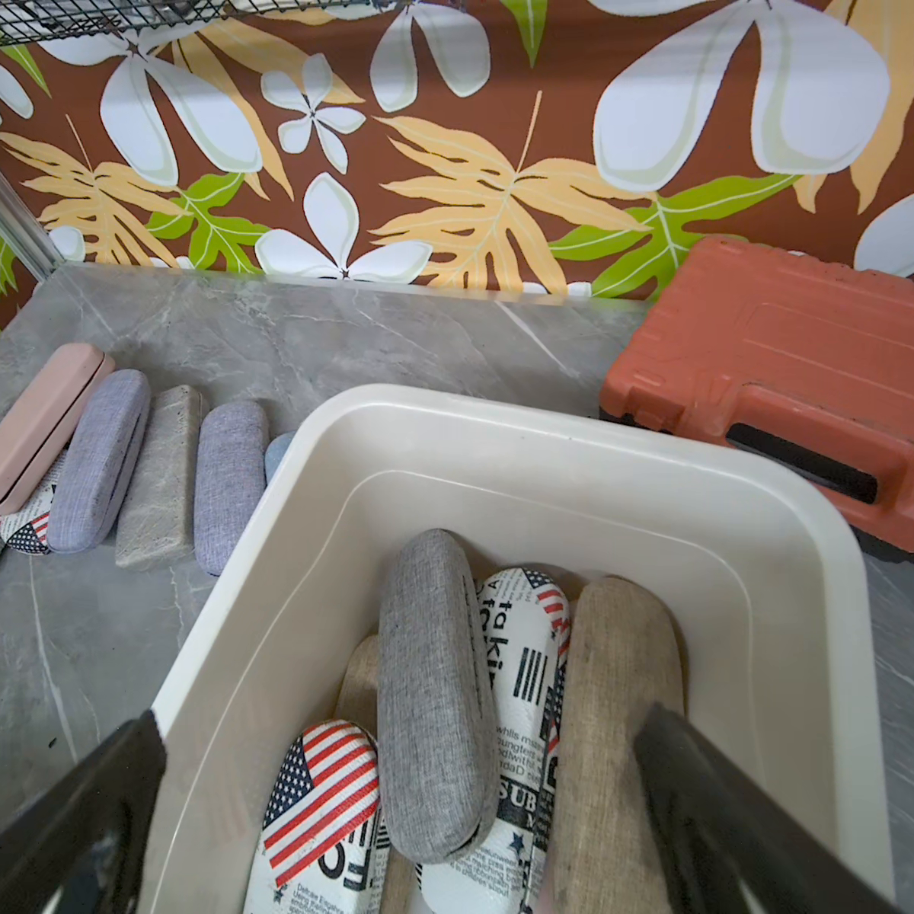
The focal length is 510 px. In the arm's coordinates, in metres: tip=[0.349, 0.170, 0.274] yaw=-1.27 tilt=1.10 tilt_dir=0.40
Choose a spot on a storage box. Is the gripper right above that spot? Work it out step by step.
Storage box: pixel (574, 496)
Where the gripper would land: (451, 808)
Gap right in the image ≈ 0.069 m
Gap up in the image ≈ 0.118 m
Image right, in the arm's axes = (cos(yaw), sin(yaw)) = (cos(-1.27), sin(-1.27)) = (0.296, -0.955)
Image up, in the arm's axes = (-sin(yaw), cos(yaw)) = (0.955, 0.296)
Move = gap right × image right + gap up × image up = 0.069 × (0.296, -0.955) + 0.118 × (0.955, 0.296) = (0.133, -0.031) m
New position = tip + move = (0.349, 0.170) + (0.133, -0.031) = (0.482, 0.139) m
Length of the move = √(0.133² + (-0.031)²) = 0.137 m
Lined up (within 0.02 m)? 0.137 ≥ 0.02, so no
